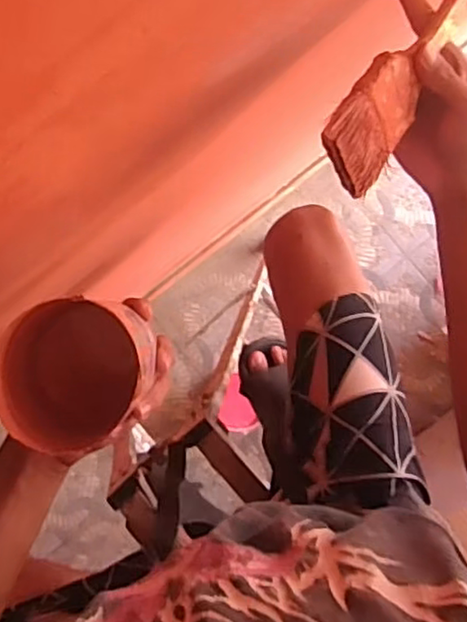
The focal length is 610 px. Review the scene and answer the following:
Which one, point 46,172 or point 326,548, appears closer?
point 46,172

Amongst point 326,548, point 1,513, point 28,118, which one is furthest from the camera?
point 1,513

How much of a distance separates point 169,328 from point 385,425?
4.751 ft

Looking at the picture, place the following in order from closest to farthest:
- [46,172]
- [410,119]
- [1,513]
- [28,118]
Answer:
1. [28,118]
2. [46,172]
3. [410,119]
4. [1,513]

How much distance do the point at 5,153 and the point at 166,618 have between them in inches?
8.82

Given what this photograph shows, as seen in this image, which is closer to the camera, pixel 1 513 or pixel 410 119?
pixel 410 119

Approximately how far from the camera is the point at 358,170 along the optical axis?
39.0cm

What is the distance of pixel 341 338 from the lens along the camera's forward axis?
25.14 inches

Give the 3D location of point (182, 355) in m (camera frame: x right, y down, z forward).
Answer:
(-0.172, 0.126, 2.090)

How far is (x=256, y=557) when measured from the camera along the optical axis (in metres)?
0.352

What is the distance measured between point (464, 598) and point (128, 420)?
260 millimetres

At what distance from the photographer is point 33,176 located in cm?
28.4

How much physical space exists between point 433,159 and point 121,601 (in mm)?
345

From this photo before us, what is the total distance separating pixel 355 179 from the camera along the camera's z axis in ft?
1.300

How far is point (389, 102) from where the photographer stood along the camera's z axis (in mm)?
387

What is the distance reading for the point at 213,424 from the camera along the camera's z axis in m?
0.778

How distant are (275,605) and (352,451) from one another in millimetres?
331

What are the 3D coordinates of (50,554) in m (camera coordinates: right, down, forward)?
(-0.590, 0.751, 2.161)

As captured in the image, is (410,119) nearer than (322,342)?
Yes

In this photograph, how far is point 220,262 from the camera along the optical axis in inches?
80.69

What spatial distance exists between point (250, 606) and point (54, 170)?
8.57 inches

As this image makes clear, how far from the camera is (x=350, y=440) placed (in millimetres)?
619

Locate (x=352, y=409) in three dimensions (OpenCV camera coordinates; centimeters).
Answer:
(11.4, 8.8, 62.7)
